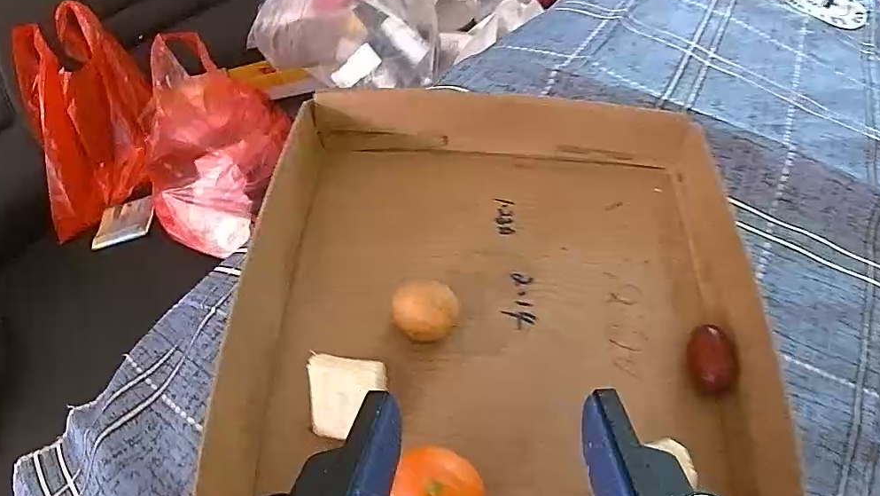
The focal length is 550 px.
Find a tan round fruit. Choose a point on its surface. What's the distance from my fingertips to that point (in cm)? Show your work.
Where the fingertips would meet: pixel (488, 406), depth ≈ 13.1 cm
Tan round fruit: pixel (425, 308), depth ≈ 21.0 cm
Ahead = object depth − fingertip depth = 21.0 − 13.1 = 7.9 cm
Right of the fingertips ≈ -2.4 cm
Down from the fingertips ≈ -1.7 cm
Straight-line distance = √(ahead² + right² + down²) = √(7.9² + (-2.4)² + (-1.7)²) = 8.4 cm
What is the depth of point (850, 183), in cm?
27.8
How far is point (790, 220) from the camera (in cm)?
28.1
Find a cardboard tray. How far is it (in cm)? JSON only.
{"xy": [470, 192], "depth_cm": 27.4}
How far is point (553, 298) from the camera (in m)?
0.24
